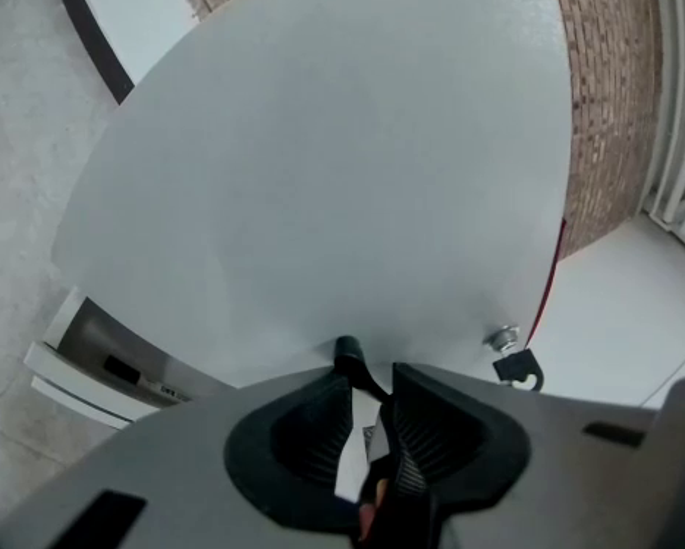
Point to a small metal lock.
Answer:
(505, 341)

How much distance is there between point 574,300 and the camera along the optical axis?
94.1 cm

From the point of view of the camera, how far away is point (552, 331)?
939 millimetres

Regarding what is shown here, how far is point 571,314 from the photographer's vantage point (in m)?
0.914

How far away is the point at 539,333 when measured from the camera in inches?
38.45

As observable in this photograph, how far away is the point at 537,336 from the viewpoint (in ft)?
3.199

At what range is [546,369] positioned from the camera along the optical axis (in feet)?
2.820
